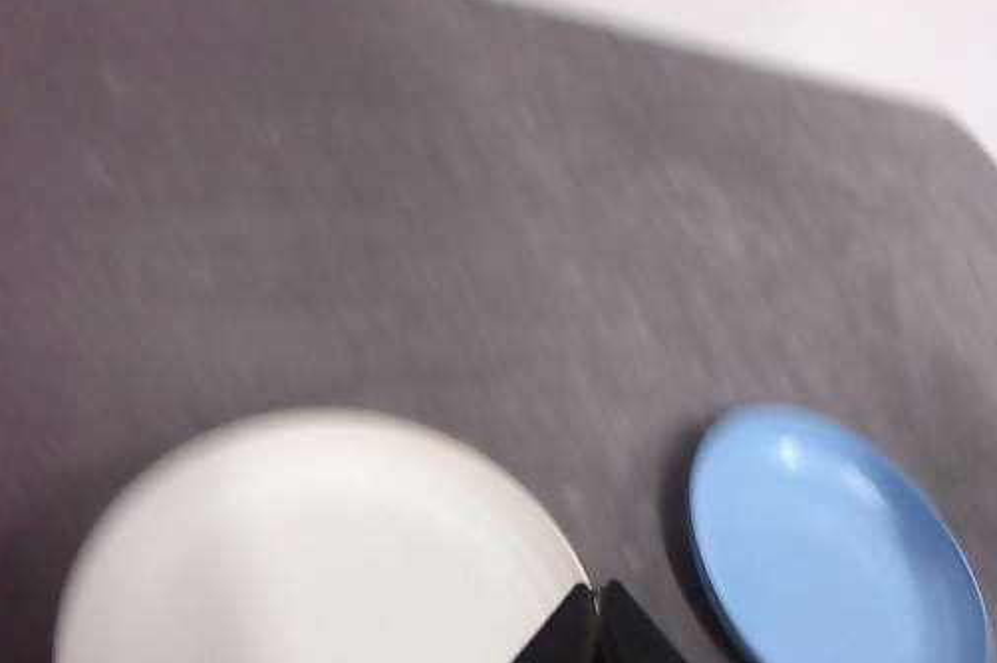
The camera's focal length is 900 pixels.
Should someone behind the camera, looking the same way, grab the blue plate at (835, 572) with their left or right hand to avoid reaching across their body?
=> Right.
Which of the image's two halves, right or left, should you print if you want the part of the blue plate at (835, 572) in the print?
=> Right.
